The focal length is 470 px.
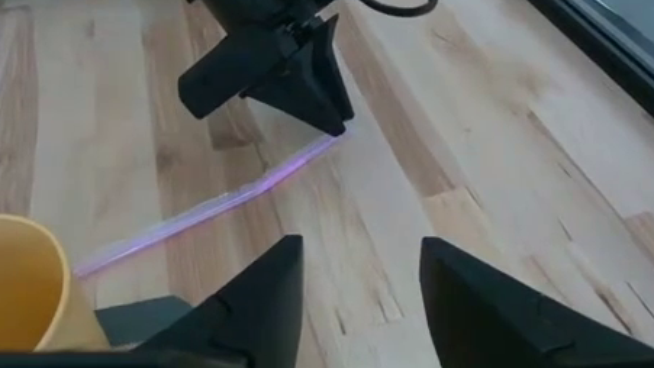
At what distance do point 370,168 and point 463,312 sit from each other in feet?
0.867

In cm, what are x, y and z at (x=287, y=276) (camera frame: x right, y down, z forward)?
(-0.7, 1.6, 8.4)

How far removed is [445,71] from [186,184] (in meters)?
0.244

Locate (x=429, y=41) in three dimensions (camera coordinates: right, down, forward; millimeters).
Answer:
(97, -135, 448)

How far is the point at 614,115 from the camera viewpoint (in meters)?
0.392

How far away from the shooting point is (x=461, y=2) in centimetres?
49.5

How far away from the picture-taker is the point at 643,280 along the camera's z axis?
0.941 feet

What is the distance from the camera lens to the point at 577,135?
0.373 meters

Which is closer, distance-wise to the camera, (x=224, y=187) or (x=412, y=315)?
(x=412, y=315)

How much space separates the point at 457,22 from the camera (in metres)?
0.469

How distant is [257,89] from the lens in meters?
0.321

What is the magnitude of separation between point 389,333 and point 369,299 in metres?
0.023

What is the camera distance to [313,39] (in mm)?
334

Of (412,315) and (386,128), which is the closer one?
(412,315)

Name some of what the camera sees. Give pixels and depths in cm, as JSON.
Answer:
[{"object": "thin translucent pink utensil", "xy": [209, 206], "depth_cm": 32.0}]

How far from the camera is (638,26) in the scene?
2070 millimetres

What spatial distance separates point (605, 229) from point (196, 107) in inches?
10.76

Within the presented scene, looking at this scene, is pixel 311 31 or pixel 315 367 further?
pixel 311 31
